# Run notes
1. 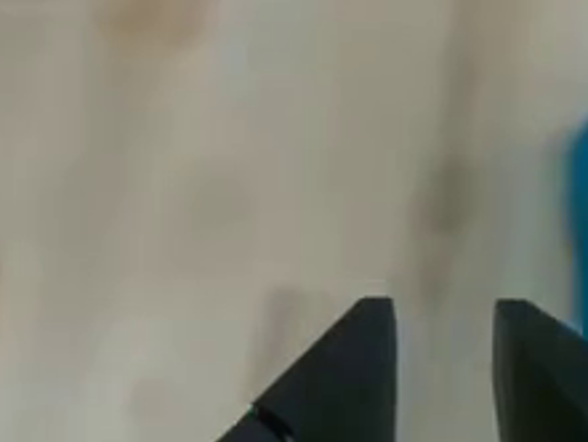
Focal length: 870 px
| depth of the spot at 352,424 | 0.073 m |
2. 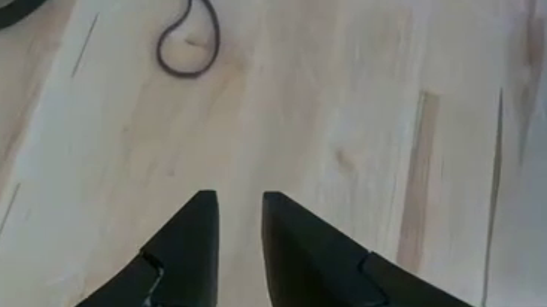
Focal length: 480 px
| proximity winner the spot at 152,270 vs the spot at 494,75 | the spot at 152,270 |
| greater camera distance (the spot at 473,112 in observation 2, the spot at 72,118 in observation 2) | the spot at 473,112 in observation 2 |
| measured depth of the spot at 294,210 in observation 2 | 0.096 m |
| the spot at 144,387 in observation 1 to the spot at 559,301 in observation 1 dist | 0.154 m |
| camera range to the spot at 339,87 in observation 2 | 0.247 m |
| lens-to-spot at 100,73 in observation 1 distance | 0.318 m |
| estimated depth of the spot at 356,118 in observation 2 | 0.245 m |
